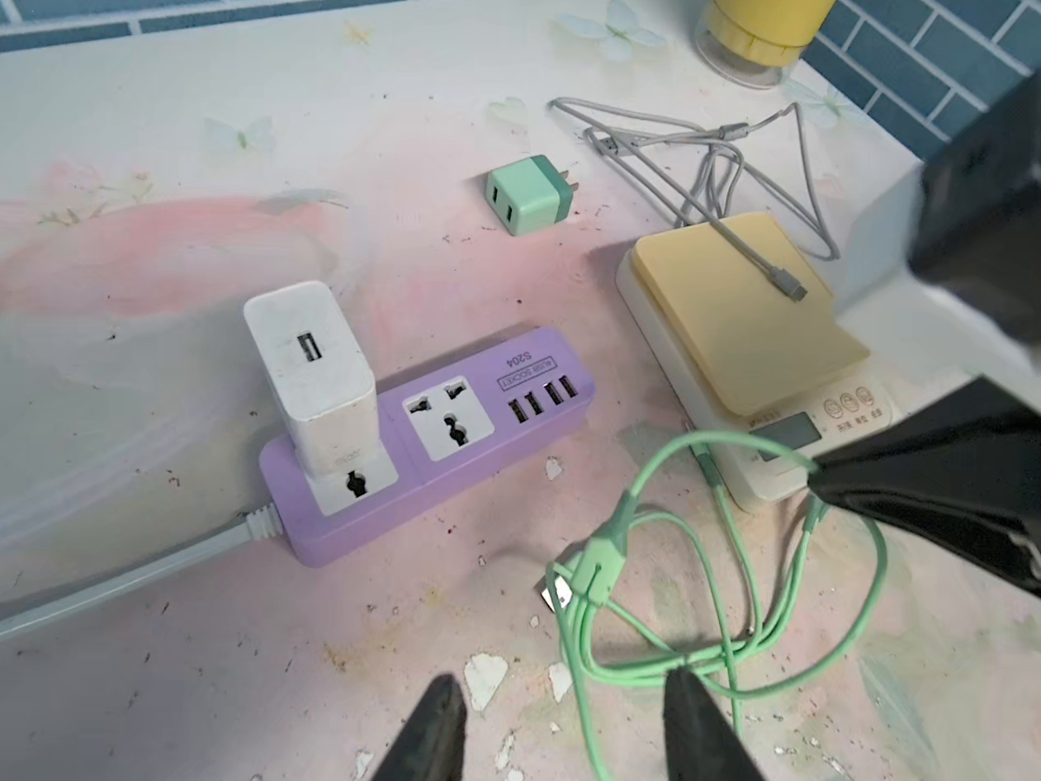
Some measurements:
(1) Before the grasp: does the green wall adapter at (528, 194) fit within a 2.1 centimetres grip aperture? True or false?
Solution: false
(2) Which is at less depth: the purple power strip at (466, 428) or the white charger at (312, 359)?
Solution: the white charger
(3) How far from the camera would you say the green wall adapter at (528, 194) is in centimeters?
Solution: 36 centimetres
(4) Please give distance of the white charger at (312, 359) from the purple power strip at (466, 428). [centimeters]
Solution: 8 centimetres
